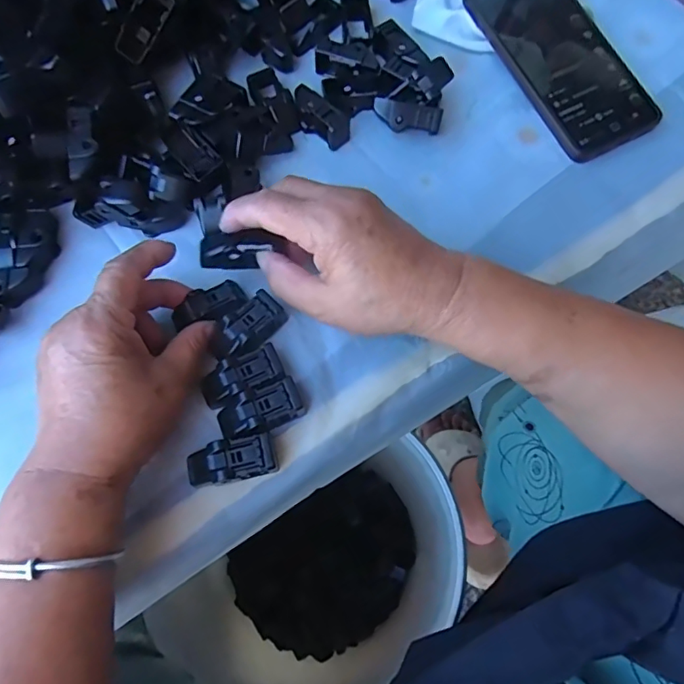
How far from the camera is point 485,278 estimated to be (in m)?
0.28

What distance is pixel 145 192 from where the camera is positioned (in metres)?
0.34

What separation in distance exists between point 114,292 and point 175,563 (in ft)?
0.50

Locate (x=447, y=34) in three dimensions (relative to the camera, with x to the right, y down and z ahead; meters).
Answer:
(0.081, -0.237, 0.405)

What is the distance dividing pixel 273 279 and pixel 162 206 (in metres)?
0.10

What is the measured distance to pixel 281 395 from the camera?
0.30 metres

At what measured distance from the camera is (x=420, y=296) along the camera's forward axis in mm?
274

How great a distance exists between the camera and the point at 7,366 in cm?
32.5

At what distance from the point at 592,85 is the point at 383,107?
0.512ft

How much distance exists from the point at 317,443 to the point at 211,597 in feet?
1.35

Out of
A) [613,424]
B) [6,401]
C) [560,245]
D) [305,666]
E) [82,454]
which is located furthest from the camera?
[305,666]

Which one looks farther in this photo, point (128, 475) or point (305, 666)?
point (305, 666)

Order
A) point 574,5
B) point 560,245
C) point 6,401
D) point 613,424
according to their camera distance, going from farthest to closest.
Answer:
point 574,5 → point 560,245 → point 6,401 → point 613,424

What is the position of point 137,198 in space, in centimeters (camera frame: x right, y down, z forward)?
(-13.1, -9.2, 33.6)

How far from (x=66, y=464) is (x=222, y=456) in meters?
0.08

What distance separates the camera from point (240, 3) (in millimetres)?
401

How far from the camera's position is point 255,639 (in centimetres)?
63.7

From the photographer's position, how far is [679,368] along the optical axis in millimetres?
269

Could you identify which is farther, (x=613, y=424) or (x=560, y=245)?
(x=560, y=245)

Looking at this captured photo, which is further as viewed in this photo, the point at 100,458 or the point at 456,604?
the point at 456,604

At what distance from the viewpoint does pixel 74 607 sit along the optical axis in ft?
0.74

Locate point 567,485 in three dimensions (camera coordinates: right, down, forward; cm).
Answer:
(15.3, 9.8, 35.7)

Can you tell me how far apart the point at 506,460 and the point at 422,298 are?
19.5cm
